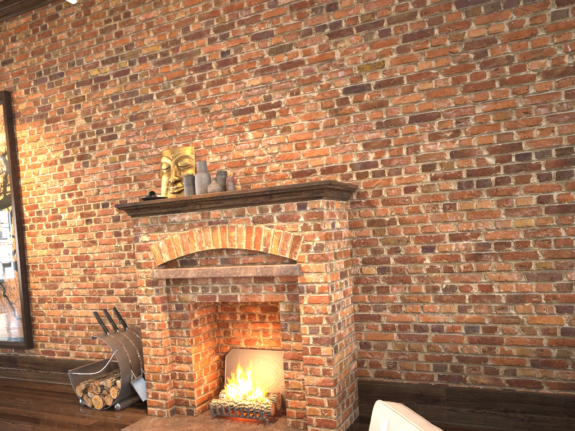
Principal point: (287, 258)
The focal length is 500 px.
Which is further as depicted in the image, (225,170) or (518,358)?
(225,170)

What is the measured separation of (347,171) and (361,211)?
35cm

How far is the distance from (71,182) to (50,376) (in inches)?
89.2

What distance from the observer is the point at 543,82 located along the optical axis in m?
3.40

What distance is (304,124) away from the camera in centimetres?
419

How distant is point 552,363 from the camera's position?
11.5ft

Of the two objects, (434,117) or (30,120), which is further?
(30,120)

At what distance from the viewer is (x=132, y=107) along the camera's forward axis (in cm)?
499

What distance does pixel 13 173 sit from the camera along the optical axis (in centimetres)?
574

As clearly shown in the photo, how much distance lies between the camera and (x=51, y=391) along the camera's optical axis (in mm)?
5415

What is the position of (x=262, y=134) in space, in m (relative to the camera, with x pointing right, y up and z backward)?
(-0.22, 1.09, -4.37)

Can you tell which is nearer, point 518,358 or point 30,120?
point 518,358

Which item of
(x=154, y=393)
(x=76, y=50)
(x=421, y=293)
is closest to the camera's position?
(x=421, y=293)

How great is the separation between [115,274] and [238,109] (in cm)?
218

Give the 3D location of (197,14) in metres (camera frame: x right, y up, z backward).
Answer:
(-0.83, 2.24, -4.58)

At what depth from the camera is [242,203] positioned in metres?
3.85

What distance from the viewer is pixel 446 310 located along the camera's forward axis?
3789 millimetres

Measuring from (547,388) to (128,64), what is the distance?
469cm

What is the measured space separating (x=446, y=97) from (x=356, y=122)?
71 cm

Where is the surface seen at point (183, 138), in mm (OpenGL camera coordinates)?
(-986, 1135, -4740)

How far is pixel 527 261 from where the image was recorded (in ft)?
11.6

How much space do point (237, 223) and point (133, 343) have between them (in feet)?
5.88

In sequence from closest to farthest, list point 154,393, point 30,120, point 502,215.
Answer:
1. point 502,215
2. point 154,393
3. point 30,120
